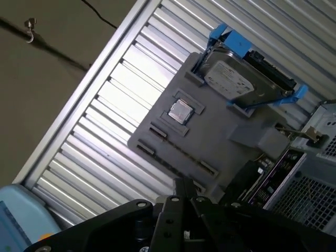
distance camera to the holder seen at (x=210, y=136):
37 centimeters
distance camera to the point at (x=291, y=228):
8 centimeters
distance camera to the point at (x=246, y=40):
22 centimeters
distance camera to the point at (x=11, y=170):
117 centimeters
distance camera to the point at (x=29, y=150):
116 centimeters
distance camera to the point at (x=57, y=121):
37 centimeters
